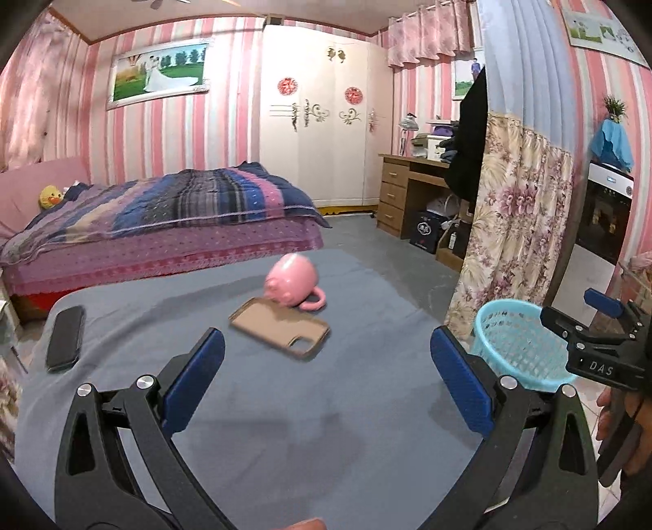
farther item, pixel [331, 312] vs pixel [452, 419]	pixel [331, 312]
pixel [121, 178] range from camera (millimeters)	2127
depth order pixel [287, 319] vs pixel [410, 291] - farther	pixel [410, 291]
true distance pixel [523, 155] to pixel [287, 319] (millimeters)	963
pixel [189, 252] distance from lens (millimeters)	1028
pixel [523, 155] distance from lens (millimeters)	655
